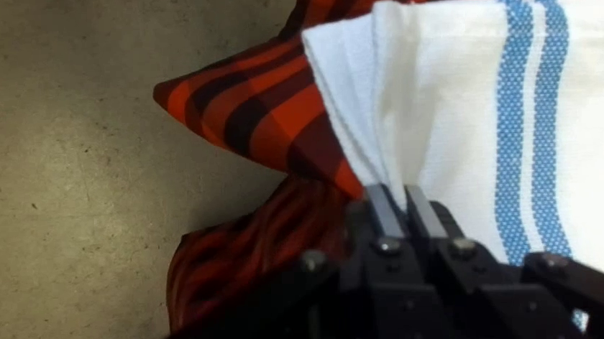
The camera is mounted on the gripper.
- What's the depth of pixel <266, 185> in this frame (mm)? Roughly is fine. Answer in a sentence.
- In this image, the depth of pixel <266, 185> is roughly 923 millimeters.
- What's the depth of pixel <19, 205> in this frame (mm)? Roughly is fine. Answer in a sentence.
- In this image, the depth of pixel <19, 205> is roughly 845 millimeters.
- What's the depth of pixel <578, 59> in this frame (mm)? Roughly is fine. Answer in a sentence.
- In this image, the depth of pixel <578, 59> is roughly 181 millimeters.
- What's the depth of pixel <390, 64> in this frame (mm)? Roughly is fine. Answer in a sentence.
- In this image, the depth of pixel <390, 64> is roughly 171 millimeters.
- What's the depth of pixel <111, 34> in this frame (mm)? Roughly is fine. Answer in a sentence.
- In this image, the depth of pixel <111, 34> is roughly 850 millimeters.
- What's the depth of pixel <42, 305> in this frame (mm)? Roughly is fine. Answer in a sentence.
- In this image, the depth of pixel <42, 305> is roughly 864 millimeters.
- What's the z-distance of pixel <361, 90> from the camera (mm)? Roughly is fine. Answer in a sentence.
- Pixel <361, 90> lies at roughly 173 millimeters from the camera.
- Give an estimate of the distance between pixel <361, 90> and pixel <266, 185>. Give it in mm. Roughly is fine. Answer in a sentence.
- Pixel <266, 185> lies at a distance from pixel <361, 90> of about 756 millimeters.
